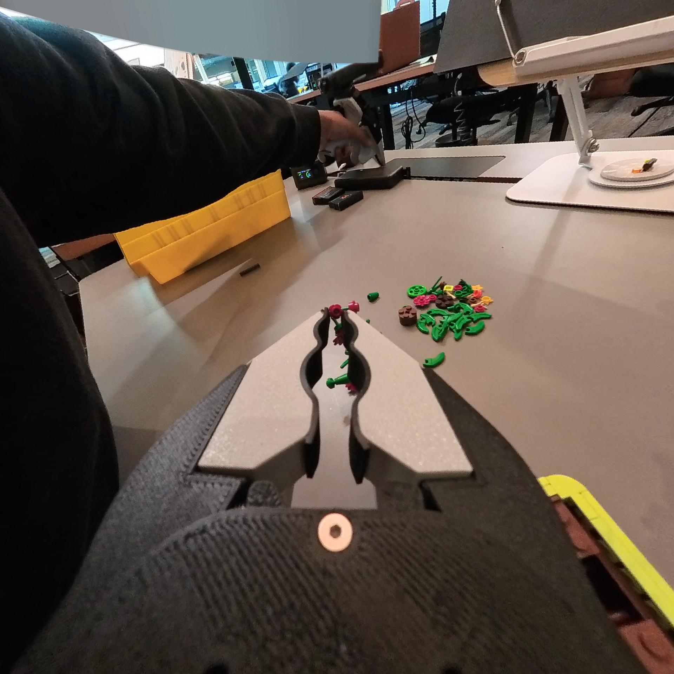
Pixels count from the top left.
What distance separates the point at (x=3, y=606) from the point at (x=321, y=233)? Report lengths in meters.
0.452 m.
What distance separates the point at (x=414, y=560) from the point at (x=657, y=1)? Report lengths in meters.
0.409 m.
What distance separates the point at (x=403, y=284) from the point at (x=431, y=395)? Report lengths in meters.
0.234 m.
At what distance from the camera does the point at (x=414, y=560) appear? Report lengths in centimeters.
4.7 cm.
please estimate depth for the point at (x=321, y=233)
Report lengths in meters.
0.452 m.
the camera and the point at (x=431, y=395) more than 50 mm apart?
Yes.
